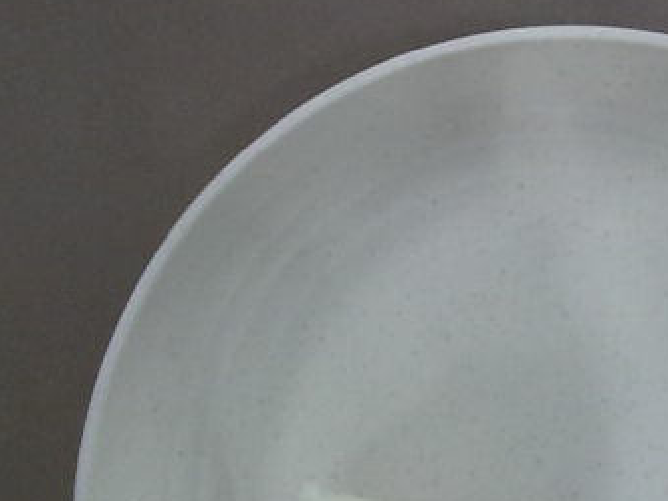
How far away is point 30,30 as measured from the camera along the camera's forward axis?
0.754 ft

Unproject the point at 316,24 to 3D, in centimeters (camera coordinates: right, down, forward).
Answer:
(-0.4, -5.5, 22.0)

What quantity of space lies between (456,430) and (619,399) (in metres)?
0.04

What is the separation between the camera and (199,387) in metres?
0.20

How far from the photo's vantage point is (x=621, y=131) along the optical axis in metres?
0.19

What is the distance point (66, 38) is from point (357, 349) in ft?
0.34

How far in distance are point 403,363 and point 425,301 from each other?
0.048ft

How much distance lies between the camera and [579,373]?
201mm

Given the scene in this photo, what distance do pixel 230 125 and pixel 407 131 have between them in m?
0.05

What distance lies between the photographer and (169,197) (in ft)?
0.73

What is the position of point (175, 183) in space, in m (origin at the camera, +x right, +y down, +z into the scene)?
(-0.037, -0.016, 0.222)

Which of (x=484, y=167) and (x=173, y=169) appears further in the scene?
(x=173, y=169)

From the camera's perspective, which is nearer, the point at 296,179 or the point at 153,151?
the point at 296,179

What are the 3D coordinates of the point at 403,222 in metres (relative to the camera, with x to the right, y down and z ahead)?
(0.016, -0.006, 0.205)

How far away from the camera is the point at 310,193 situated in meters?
0.20

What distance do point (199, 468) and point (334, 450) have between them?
29 millimetres

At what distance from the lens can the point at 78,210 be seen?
22.5cm

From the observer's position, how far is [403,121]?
195 mm

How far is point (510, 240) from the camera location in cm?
20.3

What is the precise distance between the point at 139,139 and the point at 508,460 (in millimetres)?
114
